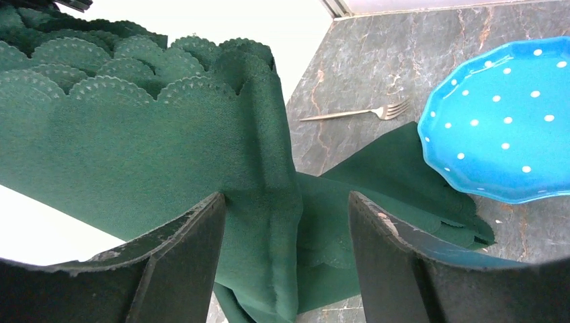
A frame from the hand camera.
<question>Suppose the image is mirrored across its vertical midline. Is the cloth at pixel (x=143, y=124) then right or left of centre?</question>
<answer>right</answer>
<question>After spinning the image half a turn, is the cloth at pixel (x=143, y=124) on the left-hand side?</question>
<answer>no</answer>
